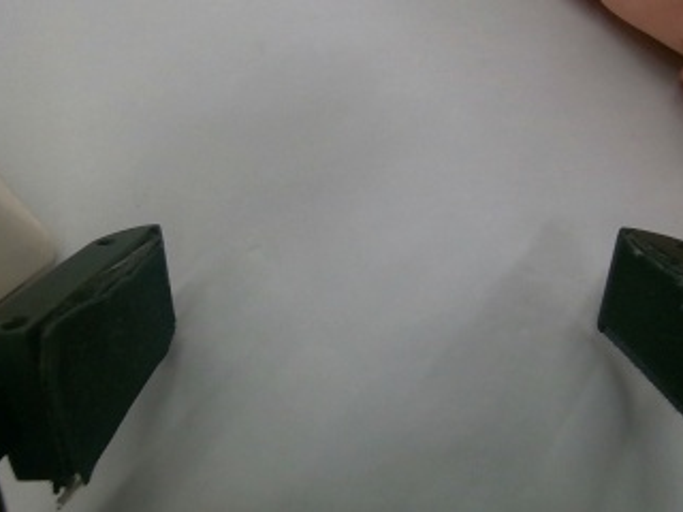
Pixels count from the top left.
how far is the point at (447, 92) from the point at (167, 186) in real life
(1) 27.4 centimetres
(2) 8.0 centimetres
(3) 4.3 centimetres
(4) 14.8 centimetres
(2)

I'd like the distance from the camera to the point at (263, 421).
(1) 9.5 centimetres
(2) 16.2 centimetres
(1)

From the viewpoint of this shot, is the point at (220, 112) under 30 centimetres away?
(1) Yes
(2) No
(1)

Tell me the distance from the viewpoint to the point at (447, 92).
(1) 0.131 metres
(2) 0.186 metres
(1)

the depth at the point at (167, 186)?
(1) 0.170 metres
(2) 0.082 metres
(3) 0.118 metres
(3)

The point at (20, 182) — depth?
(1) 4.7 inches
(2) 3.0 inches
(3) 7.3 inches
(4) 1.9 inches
(1)

